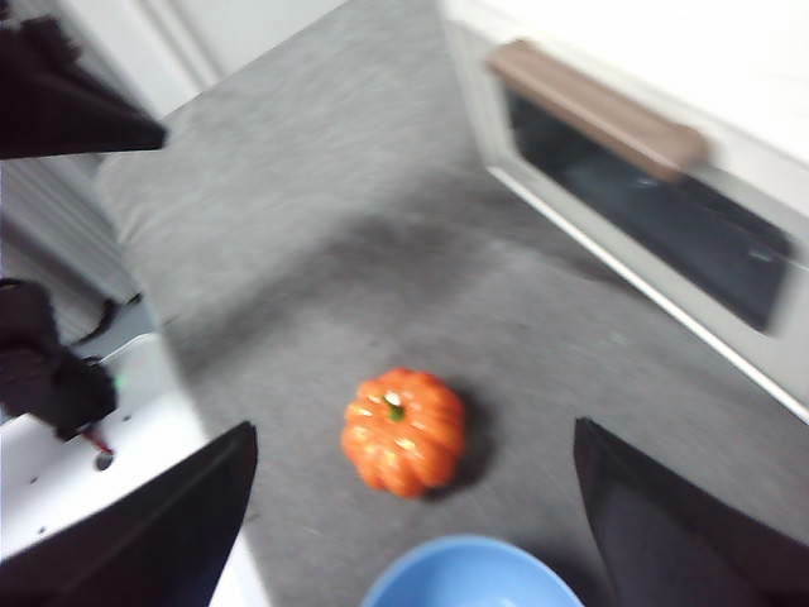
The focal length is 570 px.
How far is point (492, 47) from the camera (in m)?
0.36
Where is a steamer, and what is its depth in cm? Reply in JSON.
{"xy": [632, 141], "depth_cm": 25.6}
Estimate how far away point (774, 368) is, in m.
0.33
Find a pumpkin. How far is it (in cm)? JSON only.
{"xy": [402, 436], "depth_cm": 36.5}
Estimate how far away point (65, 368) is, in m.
0.47
